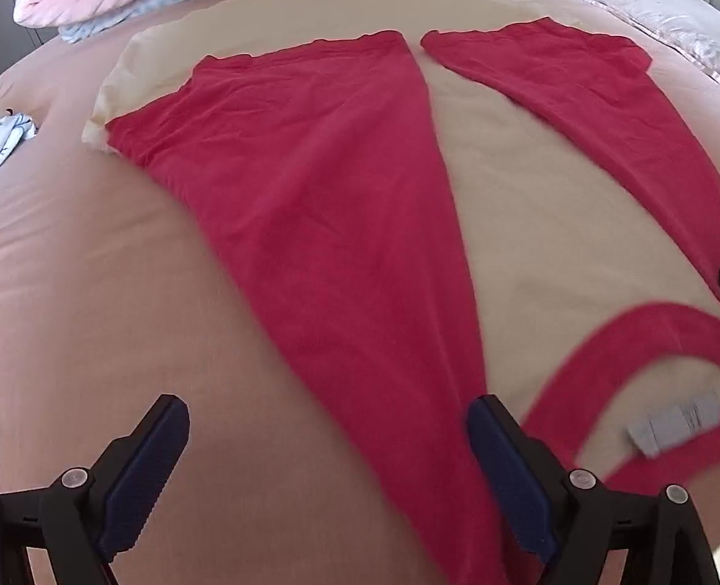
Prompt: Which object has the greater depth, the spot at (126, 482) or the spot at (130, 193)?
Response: spot at (130, 193)

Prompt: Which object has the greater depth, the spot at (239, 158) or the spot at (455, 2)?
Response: spot at (455, 2)

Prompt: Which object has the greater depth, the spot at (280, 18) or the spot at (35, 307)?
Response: spot at (280, 18)

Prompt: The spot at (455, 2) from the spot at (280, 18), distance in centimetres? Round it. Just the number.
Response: 21

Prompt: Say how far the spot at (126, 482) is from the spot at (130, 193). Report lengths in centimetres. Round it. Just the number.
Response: 18

